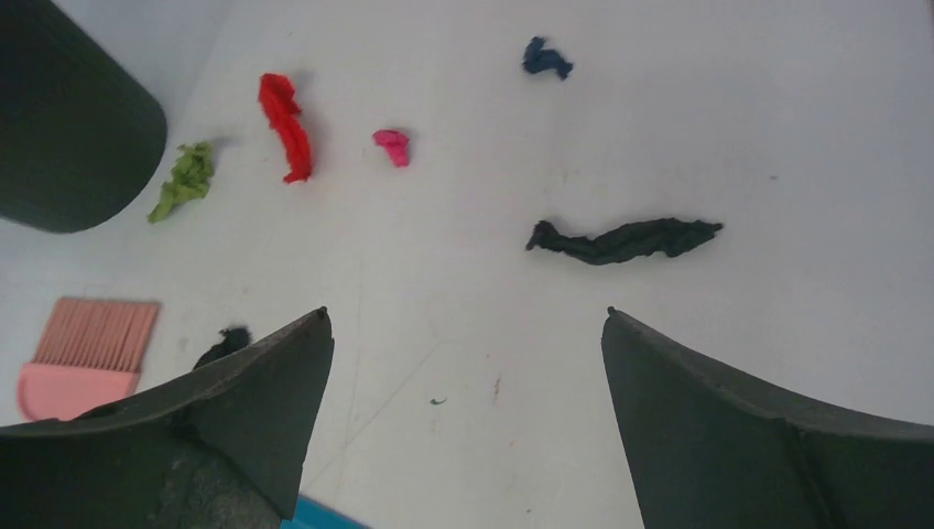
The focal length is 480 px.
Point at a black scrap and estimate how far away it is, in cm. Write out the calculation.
Pixel: (670, 236)
Endpoints: (526, 243), (708, 240)
Size in pixels = √((708 - 526)² + (243 - 240)²) = 182 px
Physical size ≈ 13.5 cm
Depth = focal length · physical size / size in pixels = 480 · 13.5 / 182 = 35.6 cm
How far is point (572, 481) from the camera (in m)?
0.322
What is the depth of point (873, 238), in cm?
33.7
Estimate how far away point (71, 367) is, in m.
0.425
